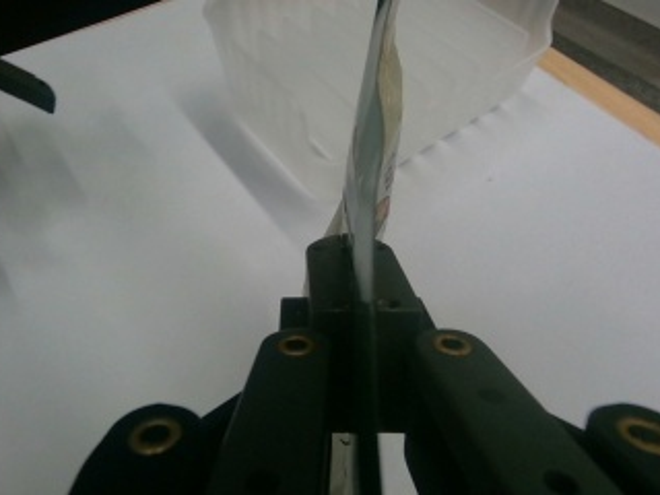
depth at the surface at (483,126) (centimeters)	36.1
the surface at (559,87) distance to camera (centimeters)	39.0
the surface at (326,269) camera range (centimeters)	10.3
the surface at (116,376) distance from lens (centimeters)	25.1
